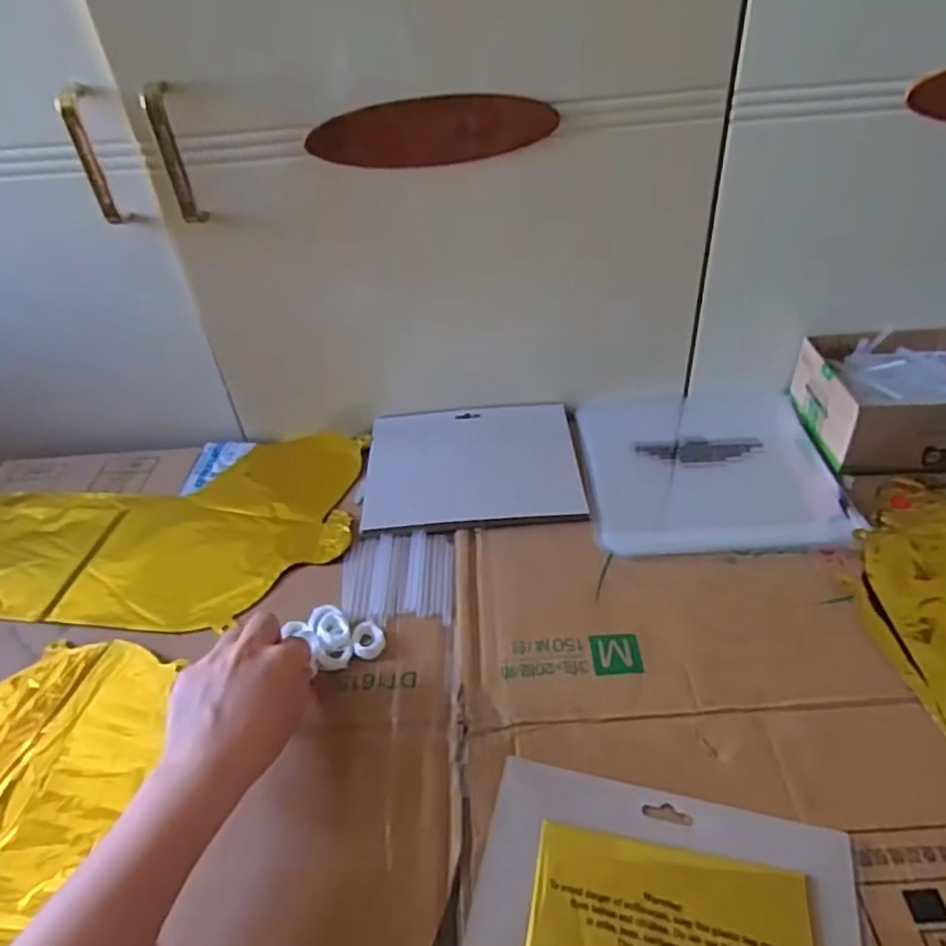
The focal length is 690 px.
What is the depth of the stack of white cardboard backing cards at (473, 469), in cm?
62.8
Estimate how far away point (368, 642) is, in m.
0.491
